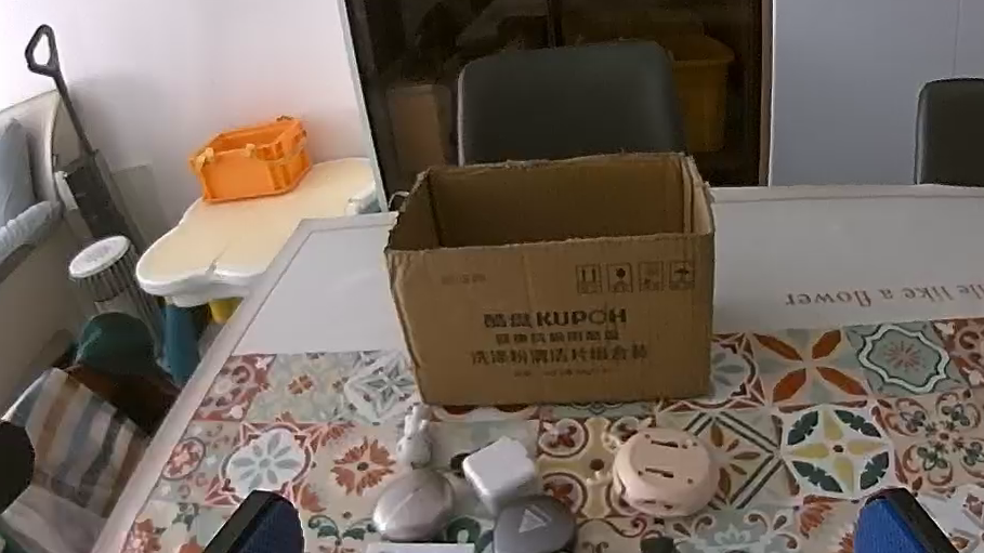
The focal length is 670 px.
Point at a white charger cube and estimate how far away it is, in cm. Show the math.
Position in the image: (499, 473)
Opposite edges: (474, 489), (532, 457)
Apparent size = √((532 − 474)² + (489 − 457)²) = 66 px
Actual size ≈ 4.5 cm
Distance from the camera = focal length × actual size / apparent size = 670 × 4.5 / 66 = 45.7 cm
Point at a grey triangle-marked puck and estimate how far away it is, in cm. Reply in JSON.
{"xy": [532, 530], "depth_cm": 40.2}
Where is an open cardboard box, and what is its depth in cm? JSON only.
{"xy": [559, 287], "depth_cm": 46.0}
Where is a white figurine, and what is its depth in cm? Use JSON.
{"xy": [418, 435], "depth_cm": 48.8}
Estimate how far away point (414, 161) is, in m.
1.488
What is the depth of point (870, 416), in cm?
48.9
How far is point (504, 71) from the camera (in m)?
1.066
